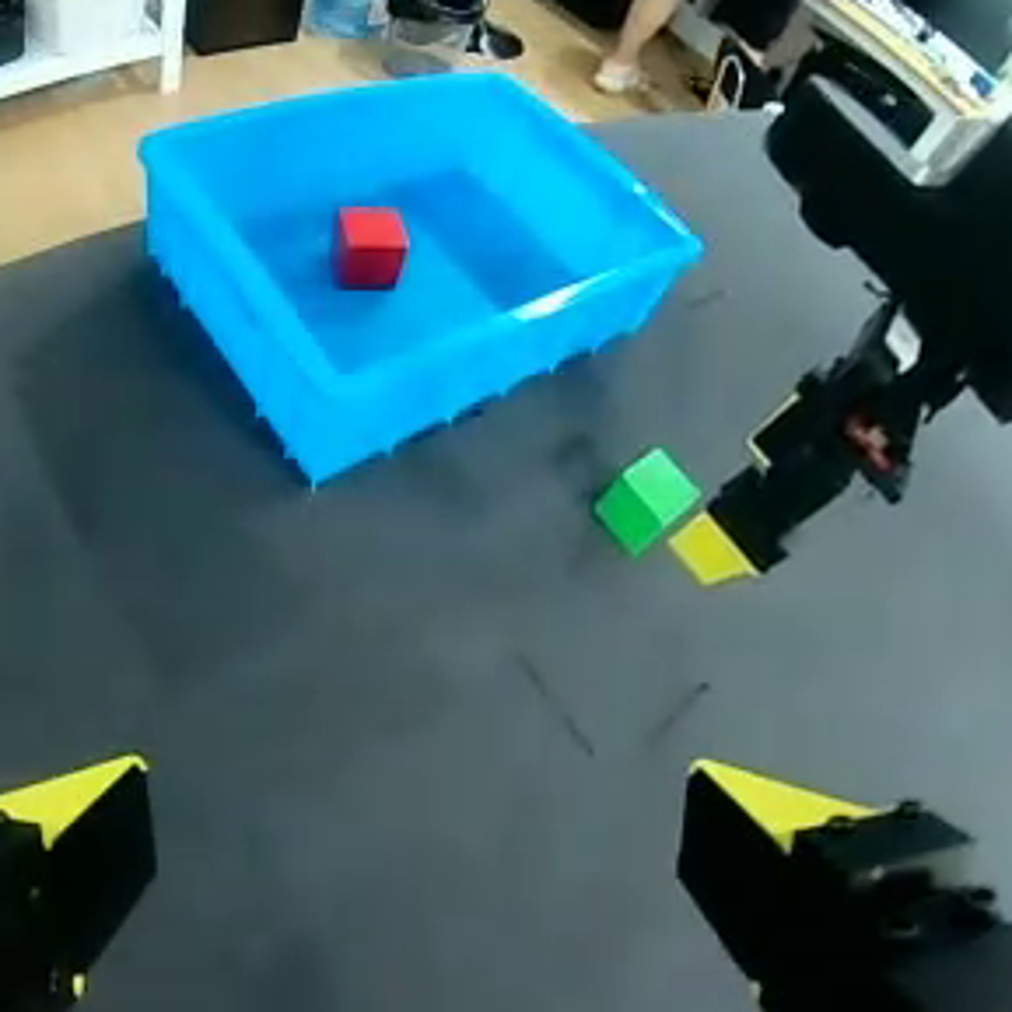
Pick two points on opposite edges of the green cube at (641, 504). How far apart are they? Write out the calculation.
Actual span ≈ 4.2 cm
Edge pixels: (610, 533), (680, 470)
Span in pixels = √((680 − 610)² + (533 − 470)²) = 94 px
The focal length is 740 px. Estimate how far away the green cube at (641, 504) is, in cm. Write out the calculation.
Depth = focal length × actual span ÷ span in pixels = 740 × 4.2 ÷ 94 = 33.1 cm
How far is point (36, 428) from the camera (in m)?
0.28
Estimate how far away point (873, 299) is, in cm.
51.2
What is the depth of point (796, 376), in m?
0.42
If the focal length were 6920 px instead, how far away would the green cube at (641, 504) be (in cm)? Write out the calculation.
Depth = focal length × actual span ÷ span in pixels = 6920 × 4.2 ÷ 94 = 309.2 cm
